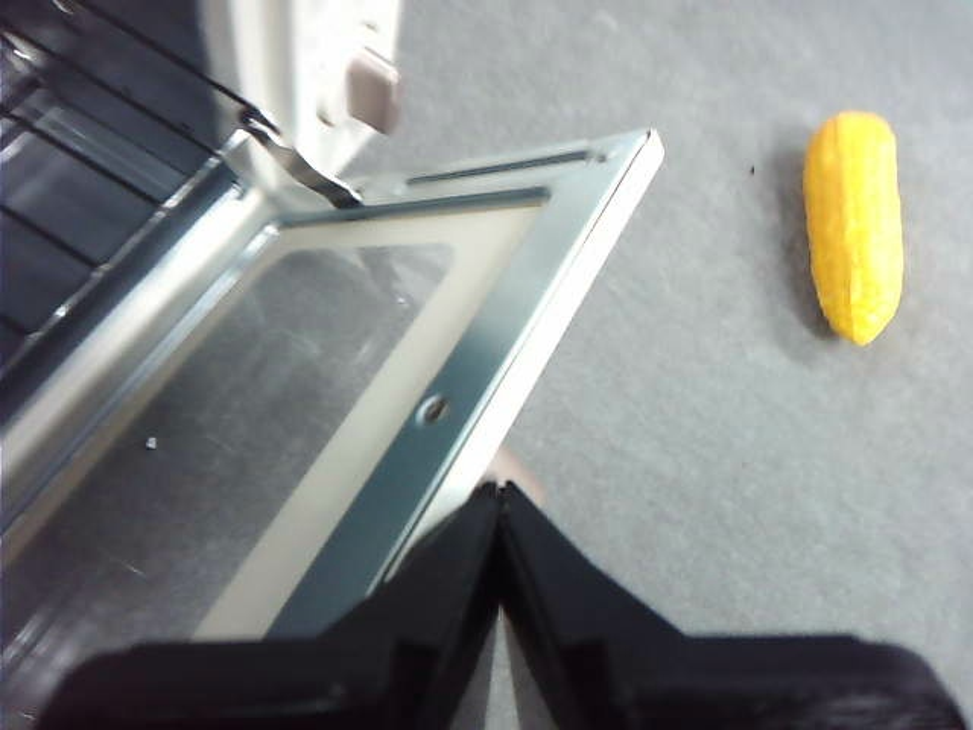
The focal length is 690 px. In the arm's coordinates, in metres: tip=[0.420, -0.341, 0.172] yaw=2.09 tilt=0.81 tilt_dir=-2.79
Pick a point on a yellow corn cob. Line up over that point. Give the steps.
Yellow corn cob: at (855, 224)
Going straight down, the gripper lands at: (431, 615)
Offset right in the picture ≈ 0.203 m
Offset up in the picture ≈ 0.186 m
Picture right, in the arm's axes = (cos(yaw), sin(yaw)) = (cos(2.09), sin(2.09)) = (-0.496, 0.868)
Picture up, in the arm's axes = (-sin(yaw), cos(yaw)) = (-0.868, -0.496)
Move = offset right * picture right + offset up * picture up = 0.203 * (-0.496, 0.868) + 0.186 * (-0.868, -0.496) = (-0.262, 0.084) m
Goal = tip + move = (0.420, -0.341) + (-0.262, 0.084) = (0.158, -0.257) m
Distance to move = sqrt((-0.262)^2 + 0.084^2) = 0.275 m
Lined up to begin with (within 0.02 m)? 0.275 >= 0.02, so no
